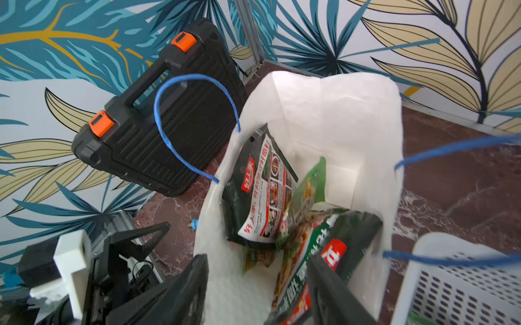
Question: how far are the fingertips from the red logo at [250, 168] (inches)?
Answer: 7.4

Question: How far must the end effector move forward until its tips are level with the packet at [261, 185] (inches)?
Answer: 7.7

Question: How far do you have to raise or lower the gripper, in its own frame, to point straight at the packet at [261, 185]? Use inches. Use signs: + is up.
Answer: -3.4

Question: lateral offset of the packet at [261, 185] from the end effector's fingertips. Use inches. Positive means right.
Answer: +0.3

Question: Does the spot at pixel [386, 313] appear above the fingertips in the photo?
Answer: no

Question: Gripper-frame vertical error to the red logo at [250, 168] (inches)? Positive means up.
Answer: -1.9

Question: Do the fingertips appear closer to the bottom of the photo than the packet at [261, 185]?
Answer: yes

